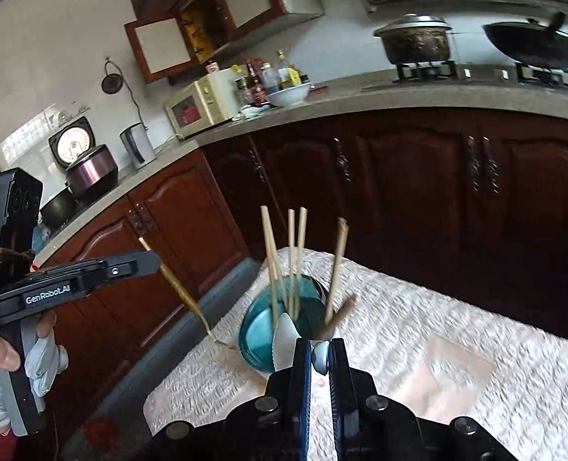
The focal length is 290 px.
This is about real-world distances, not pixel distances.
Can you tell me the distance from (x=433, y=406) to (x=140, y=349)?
1.376 meters

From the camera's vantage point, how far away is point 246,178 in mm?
1238

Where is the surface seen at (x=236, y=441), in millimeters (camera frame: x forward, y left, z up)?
(58, 14, -53)

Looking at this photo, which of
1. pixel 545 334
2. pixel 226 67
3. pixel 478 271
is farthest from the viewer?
pixel 226 67

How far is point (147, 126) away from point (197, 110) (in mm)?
418

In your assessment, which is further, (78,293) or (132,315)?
(132,315)

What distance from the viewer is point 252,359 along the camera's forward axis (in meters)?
0.299

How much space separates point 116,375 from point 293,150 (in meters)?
1.327

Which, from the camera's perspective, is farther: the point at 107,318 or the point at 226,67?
the point at 226,67

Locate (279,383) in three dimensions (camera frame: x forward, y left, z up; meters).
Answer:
(0.085, 0.002, -0.050)

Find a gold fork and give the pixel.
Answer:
(185, 299)

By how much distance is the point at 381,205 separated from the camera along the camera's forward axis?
2.822 feet

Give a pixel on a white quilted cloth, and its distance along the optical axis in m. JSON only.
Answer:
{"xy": [495, 387], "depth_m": 0.231}

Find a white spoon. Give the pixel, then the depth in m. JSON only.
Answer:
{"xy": [285, 340], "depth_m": 0.128}

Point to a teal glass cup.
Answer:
(259,331)

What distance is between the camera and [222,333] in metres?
0.504

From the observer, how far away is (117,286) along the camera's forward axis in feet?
3.705

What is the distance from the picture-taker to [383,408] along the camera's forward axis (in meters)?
0.068

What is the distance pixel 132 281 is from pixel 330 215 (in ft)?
3.036

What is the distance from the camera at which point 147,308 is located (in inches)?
48.82

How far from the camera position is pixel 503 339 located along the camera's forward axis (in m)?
0.251
